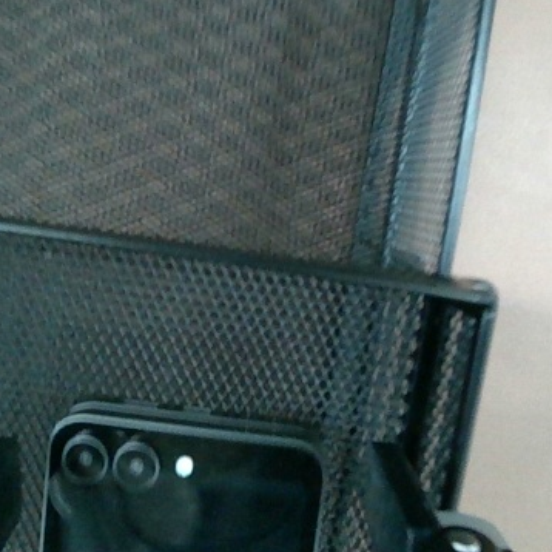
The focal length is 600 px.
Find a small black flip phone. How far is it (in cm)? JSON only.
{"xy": [185, 537], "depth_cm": 15.2}
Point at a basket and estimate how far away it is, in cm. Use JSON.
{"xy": [127, 100], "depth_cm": 27.6}
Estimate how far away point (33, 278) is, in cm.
27.8
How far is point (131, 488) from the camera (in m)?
0.150
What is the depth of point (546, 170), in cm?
28.3
